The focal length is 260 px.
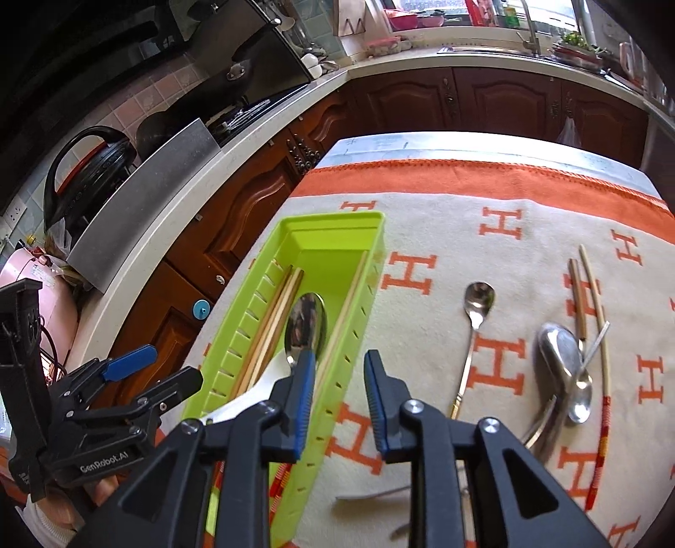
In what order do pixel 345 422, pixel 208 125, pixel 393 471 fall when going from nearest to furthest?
pixel 393 471, pixel 345 422, pixel 208 125

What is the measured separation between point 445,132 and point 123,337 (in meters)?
0.63

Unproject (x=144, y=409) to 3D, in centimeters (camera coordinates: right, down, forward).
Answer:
(-10.8, 6.7, 10.2)

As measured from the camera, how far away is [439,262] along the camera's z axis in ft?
0.73

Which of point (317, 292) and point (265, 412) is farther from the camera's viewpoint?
point (317, 292)

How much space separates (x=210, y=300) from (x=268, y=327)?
0.26 meters

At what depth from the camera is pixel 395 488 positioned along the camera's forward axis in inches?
5.24

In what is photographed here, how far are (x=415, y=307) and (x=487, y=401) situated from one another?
98 millimetres

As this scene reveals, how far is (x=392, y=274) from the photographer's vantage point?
23.5 centimetres

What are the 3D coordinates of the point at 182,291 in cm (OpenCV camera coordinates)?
(-26.4, 0.2, 37.9)

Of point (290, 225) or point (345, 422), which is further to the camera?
point (290, 225)

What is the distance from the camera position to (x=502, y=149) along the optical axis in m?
0.30

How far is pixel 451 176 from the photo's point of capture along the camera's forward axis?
286 mm

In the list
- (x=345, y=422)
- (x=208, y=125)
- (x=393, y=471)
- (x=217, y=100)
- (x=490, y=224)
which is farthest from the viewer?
(x=208, y=125)

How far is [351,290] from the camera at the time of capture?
227mm

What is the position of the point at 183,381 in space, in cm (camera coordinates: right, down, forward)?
(-9.9, 5.8, 13.6)

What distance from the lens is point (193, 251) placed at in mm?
386

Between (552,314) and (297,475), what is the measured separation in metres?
0.22

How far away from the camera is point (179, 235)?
13.84 inches

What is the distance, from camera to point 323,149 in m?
0.64

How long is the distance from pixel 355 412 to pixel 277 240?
0.18 meters

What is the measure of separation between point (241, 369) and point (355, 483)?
143mm

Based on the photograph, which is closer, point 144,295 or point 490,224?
point 490,224
